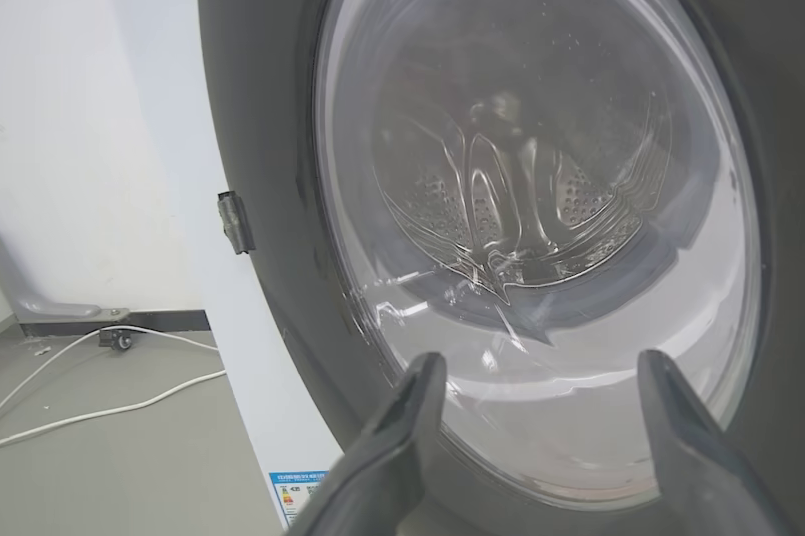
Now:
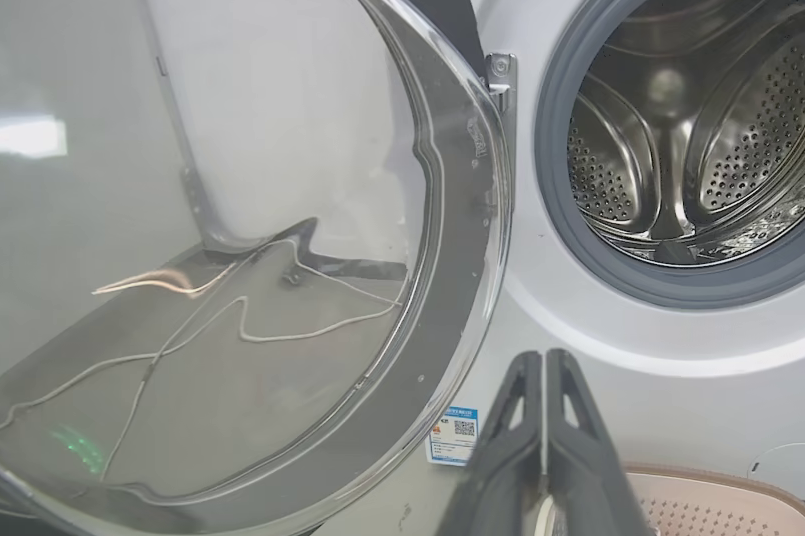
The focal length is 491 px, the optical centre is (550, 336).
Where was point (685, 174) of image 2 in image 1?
[538, 193]
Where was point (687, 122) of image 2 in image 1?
[532, 141]
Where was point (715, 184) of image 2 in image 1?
[570, 201]
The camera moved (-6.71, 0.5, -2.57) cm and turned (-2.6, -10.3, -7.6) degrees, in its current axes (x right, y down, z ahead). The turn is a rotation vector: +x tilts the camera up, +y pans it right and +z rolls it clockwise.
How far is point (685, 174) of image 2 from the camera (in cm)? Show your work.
Same point in image 1: (538, 193)
Lens distortion: small
Without the rotation = (538, 193) rotated by (2.6, 10.3, 7.6) degrees = (648, 172)
Shift in x = 648 − 685 = -37 px
Pixels from centre = 648 − 550 = 98 px
Depth = (focal length × move right − pixels from centre × move ahead) / shift = (491 × (-6.71) − 98 × (-2.57)) / (-37) = (-3294.61 − (-251.86)) / (-37) = -3042.75 / (-37) = 82.2 cm
